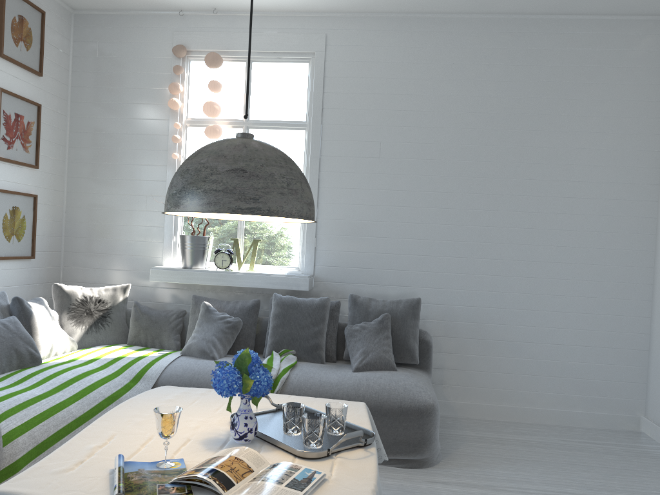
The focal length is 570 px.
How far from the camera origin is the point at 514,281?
17.1 feet

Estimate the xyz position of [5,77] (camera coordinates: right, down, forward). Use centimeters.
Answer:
(-267, -149, 470)

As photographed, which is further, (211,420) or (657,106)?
(657,106)

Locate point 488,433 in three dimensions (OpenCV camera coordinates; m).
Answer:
(1.33, 1.47, 4.79)

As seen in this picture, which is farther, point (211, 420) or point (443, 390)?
point (443, 390)

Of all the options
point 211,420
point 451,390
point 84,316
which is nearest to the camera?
point 211,420

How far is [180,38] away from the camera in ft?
18.0

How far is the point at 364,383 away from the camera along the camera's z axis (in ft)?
13.7

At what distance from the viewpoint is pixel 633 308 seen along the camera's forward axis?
5.12 meters

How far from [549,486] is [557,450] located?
789mm

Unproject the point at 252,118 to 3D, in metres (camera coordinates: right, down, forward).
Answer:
(-0.75, -1.34, 5.52)

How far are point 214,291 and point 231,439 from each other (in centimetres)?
334

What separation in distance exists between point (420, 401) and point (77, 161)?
13.2 feet

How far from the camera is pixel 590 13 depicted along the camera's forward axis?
200 inches

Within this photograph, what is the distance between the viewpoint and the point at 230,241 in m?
5.56

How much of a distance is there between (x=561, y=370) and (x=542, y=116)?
2302 mm

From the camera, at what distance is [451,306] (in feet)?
17.3

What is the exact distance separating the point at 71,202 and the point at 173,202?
412 centimetres

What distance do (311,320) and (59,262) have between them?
2.69 meters

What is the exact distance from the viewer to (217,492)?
5.70 ft

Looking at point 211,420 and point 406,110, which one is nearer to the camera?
point 211,420

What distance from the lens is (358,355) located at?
14.9ft

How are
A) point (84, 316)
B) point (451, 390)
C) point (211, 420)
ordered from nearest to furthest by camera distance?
point (211, 420)
point (84, 316)
point (451, 390)
